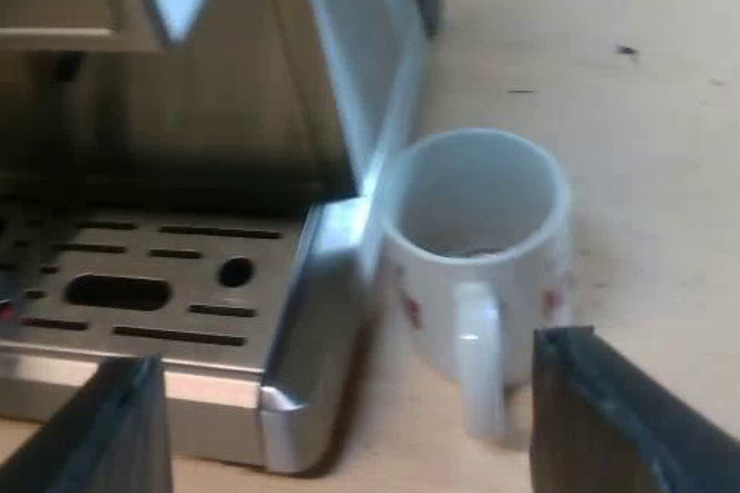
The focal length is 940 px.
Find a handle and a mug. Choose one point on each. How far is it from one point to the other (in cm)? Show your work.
Handle: pixel (483, 358), depth: about 37.0 cm
Mug: pixel (480, 227), depth: about 46.1 cm
Difference in the image plane: about 5.0 cm
Depth difference = 46.1 - 37.0 = 9.1 cm
Distance = sqrt(difference in the image plane^2 + depth difference^2) = sqrt(5.0^2 + 9.1^2) = 10.4 cm
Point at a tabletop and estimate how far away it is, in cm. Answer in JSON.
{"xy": [686, 88], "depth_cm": 56.3}
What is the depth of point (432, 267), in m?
0.388
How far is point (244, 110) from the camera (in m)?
0.450
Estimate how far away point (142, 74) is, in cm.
44.6
